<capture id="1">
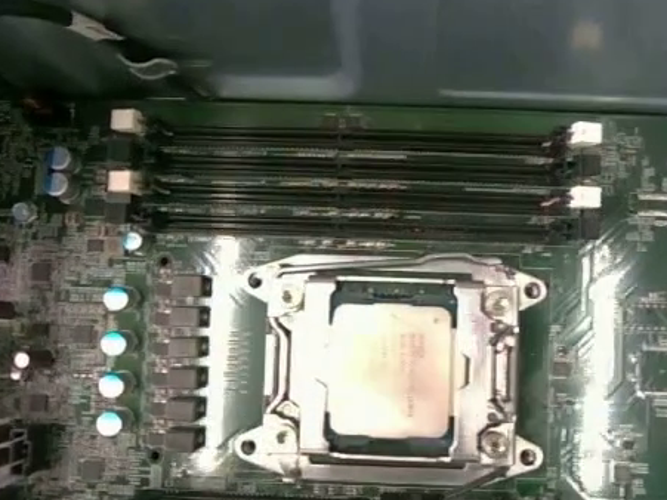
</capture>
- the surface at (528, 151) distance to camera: 0.198 meters
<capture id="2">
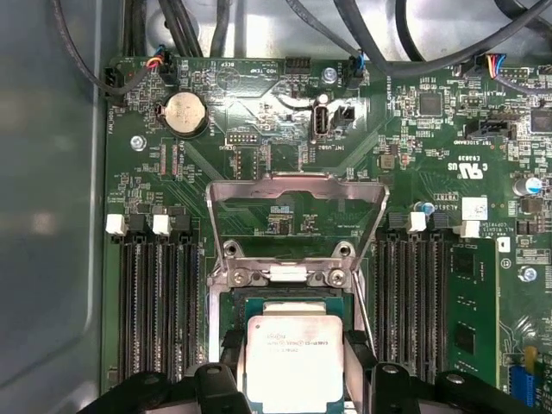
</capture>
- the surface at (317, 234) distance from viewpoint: 0.169 meters
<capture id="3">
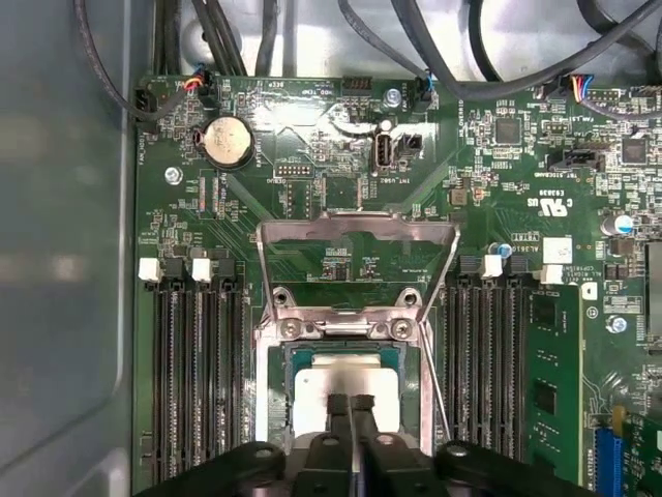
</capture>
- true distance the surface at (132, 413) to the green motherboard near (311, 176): 0.126 meters
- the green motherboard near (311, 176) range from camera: 0.178 meters
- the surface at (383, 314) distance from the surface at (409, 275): 0.020 meters
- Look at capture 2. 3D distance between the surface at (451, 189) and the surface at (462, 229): 0.028 meters
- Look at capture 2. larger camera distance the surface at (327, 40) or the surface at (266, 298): the surface at (327, 40)
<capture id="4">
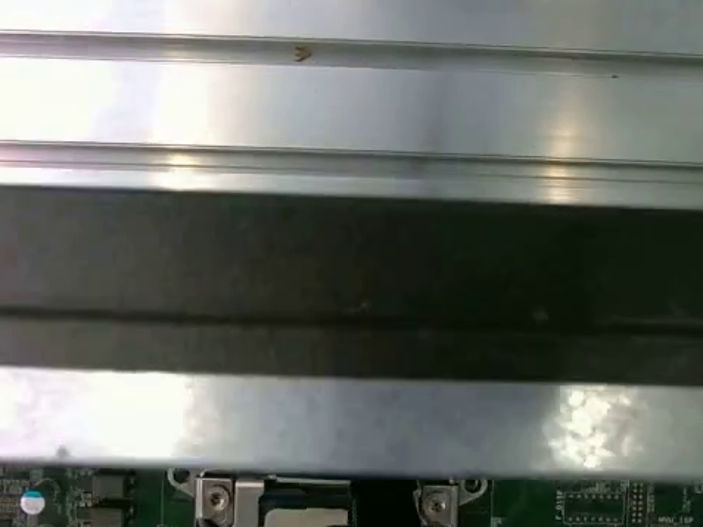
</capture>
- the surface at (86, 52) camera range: 0.211 meters
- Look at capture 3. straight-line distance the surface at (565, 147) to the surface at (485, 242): 0.057 meters
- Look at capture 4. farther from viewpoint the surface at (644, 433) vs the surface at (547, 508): the surface at (547, 508)
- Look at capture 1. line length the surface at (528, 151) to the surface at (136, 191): 0.130 meters
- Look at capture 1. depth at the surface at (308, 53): 0.182 meters
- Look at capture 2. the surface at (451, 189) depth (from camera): 0.171 meters
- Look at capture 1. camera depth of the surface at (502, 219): 0.197 meters
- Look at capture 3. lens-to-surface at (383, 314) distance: 0.174 meters
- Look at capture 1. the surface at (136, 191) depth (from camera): 0.193 meters
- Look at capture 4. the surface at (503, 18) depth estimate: 0.214 meters
